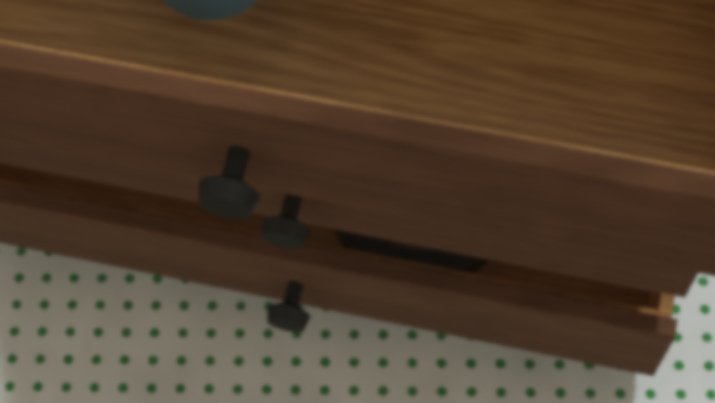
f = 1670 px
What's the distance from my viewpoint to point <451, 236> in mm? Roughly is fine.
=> 956 mm
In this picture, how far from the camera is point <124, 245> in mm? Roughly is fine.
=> 1044 mm
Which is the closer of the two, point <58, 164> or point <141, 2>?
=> Point <141, 2>
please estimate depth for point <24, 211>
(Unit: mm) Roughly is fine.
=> 1022 mm
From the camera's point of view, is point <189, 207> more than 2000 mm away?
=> No
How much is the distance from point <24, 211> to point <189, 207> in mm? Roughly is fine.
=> 125 mm
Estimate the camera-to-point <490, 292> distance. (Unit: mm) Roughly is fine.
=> 991 mm
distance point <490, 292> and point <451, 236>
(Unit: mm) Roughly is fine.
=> 54 mm
